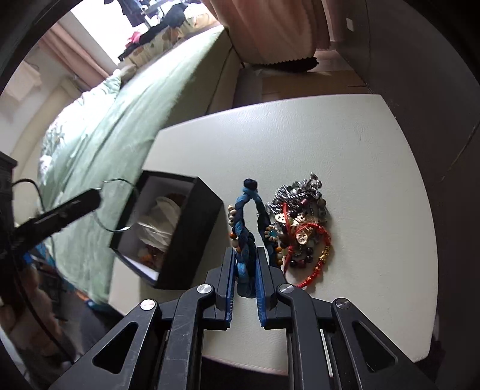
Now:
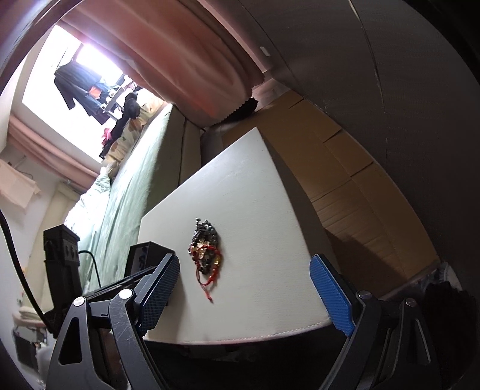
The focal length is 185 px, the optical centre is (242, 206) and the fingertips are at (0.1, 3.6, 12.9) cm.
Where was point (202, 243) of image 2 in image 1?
[303, 217]
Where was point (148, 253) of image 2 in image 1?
[191, 195]
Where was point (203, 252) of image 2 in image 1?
[308, 235]
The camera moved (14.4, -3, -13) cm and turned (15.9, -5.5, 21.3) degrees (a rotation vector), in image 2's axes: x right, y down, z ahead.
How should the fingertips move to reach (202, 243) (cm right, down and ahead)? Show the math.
Same point in image 1: (303, 217)
Lens distortion: small
Corrected for the turn = (303, 217) rotated by (-15.9, 5.5, -21.3) degrees = (336, 242)
Disparity in x = 336 − 202 = 134 px
Pixels from centre = 336 − 242 = 94 px
Depth = (focal length × move right − pixels from centre × move ahead) / disparity = (185 × 14.4 − 94 × (-13)) / 134 = (2664 − (-1222)) / 134 = 3886 / 134 = 29.0 cm
Right of the camera ≈ -6.4 cm
Down from the camera ≈ 6.0 cm
Offset = (right, down, depth) − fingertips = (-6.4, 6.0, 29.0) − (0.1, 3.6, 12.9) = (-6.5, 2.4, 16.1) cm
Between the fingers? no
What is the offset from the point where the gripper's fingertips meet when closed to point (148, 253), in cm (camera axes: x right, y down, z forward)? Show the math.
Same point in image 1: (191, 195)
Lens distortion: too large to triangulate
Depth by eye ≈ 29.7 cm
Right of the camera ≈ -17.0 cm
Down from the camera ≈ 8.6 cm
Offset = (right, down, depth) − fingertips = (-17.0, 8.6, 29.7) − (0.1, 3.6, 12.9) = (-17.1, 5.0, 16.8) cm
Between the fingers? no
